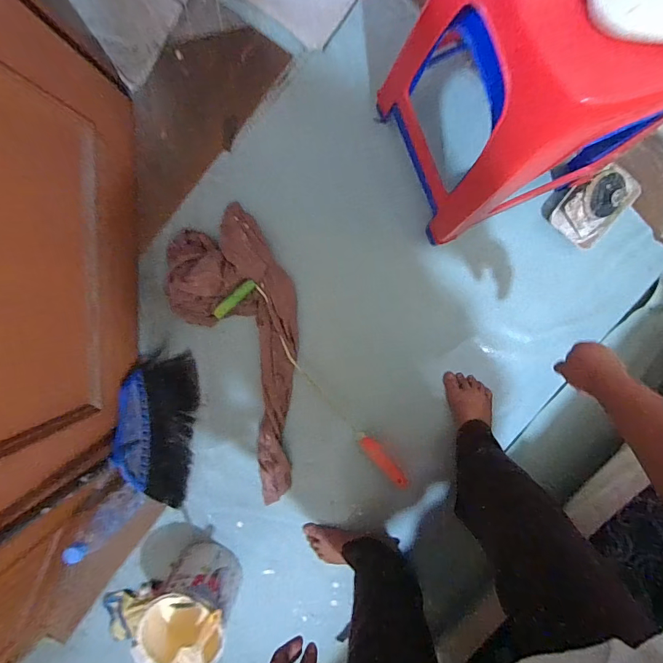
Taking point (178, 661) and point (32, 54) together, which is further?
point (178, 661)

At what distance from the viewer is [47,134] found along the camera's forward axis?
0.643m

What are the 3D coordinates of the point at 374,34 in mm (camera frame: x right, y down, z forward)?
(94, -646, 847)

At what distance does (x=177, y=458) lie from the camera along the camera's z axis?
95.8cm

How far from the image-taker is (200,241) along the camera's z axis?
2.904 feet

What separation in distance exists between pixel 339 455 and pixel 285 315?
0.362m

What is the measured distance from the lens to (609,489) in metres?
0.771

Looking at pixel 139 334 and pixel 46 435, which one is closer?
pixel 46 435

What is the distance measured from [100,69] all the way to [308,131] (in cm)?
43.8

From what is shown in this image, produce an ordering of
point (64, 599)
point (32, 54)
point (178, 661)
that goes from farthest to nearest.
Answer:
point (64, 599) → point (178, 661) → point (32, 54)

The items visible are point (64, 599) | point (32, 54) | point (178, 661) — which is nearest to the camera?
point (32, 54)

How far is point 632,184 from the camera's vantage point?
828 millimetres

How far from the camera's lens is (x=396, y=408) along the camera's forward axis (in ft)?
3.166

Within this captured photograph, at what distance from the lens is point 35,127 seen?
0.622 m

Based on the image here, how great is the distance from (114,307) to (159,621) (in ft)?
2.327

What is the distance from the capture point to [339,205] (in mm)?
918

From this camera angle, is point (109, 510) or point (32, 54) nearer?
point (32, 54)

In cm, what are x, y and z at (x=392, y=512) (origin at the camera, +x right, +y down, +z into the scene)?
(15.0, 44.4, 95.5)

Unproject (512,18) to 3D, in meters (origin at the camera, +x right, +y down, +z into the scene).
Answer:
(0.174, -0.301, 0.375)

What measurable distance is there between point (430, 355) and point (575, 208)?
1.464ft

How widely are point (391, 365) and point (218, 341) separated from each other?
421 millimetres

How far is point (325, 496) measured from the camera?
97.0 centimetres

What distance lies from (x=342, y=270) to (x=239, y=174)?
0.324m
